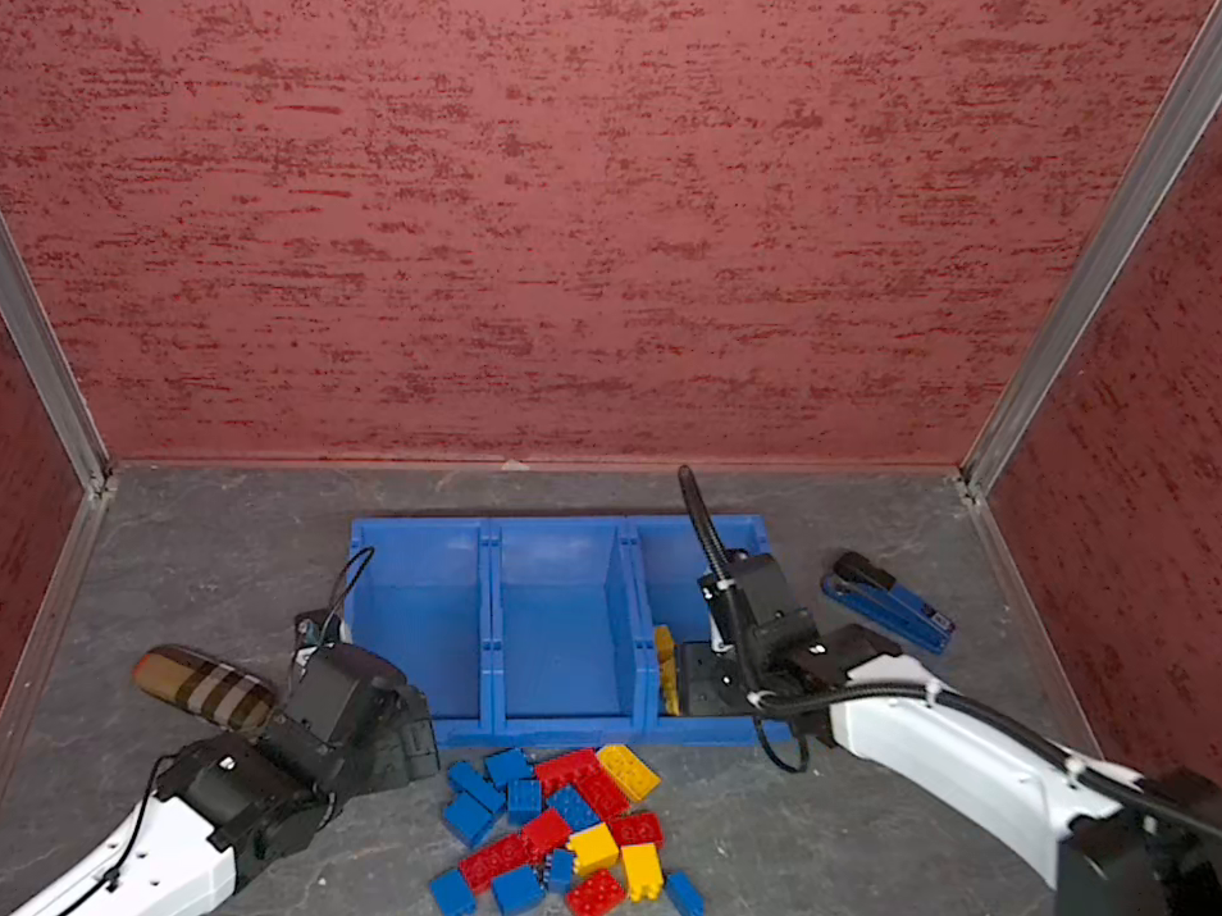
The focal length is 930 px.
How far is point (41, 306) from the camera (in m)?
1.087
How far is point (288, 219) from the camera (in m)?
0.989
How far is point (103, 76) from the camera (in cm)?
88.0
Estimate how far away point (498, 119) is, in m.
0.898
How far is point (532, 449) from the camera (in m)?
1.252
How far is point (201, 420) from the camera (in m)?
1.223
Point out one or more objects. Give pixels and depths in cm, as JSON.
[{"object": "plaid glasses case", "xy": [188, 680], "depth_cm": 99.0}, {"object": "blue black stapler", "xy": [862, 586], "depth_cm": 107.6}, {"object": "long red lego brick", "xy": [552, 830], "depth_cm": 88.9}, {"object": "blue lego brick", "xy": [451, 892], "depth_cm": 88.2}, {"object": "red lego brick", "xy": [591, 901], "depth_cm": 86.4}, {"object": "long red lego", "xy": [586, 771], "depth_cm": 94.0}]
